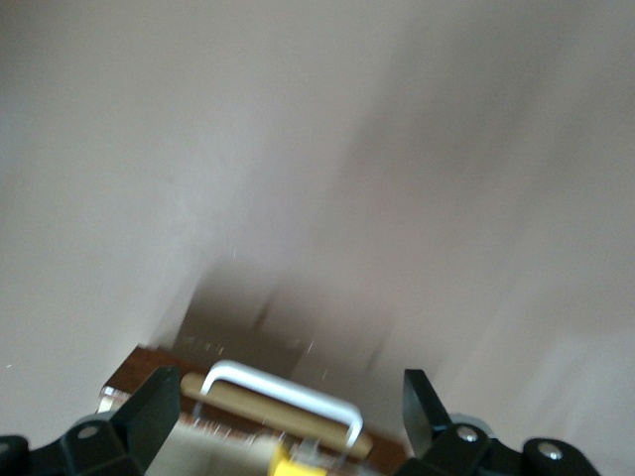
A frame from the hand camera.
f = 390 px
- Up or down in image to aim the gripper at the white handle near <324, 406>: down
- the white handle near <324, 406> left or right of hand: right
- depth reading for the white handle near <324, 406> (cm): 38.9
